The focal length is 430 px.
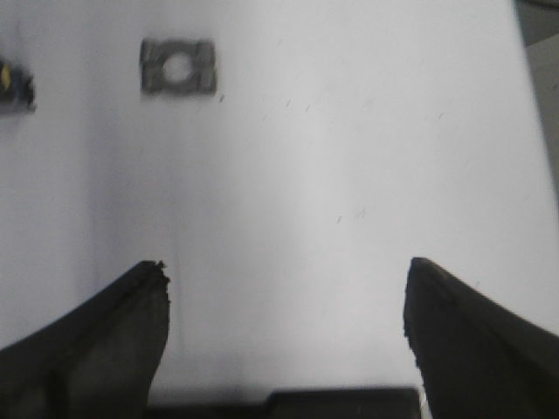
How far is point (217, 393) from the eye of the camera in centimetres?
28.6

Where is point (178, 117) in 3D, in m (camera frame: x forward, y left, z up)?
(0.308, 0.073, 0.052)

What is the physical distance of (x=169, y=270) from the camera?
0.975 feet

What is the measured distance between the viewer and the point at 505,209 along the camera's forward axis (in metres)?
0.280

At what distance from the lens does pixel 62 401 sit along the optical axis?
0.068 m

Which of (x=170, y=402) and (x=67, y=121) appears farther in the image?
(x=67, y=121)

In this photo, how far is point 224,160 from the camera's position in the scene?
0.302 metres

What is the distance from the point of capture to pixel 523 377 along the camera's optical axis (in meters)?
0.067

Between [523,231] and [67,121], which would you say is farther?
[67,121]

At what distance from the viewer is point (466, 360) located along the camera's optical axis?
84 millimetres

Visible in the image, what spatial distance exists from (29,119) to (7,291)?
12.5 centimetres

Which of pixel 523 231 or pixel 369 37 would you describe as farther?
pixel 369 37

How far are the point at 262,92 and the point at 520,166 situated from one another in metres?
0.179

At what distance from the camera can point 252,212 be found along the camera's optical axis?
29.6cm

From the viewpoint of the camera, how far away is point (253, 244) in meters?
0.293

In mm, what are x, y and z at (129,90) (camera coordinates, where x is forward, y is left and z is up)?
(313, 110, 73)

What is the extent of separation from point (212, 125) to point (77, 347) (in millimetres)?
244

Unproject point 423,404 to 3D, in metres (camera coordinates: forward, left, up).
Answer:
(0.272, -0.090, -0.135)

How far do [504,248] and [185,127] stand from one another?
9.01 inches

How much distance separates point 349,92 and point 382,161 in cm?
5.3

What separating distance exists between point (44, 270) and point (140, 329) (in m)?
0.250
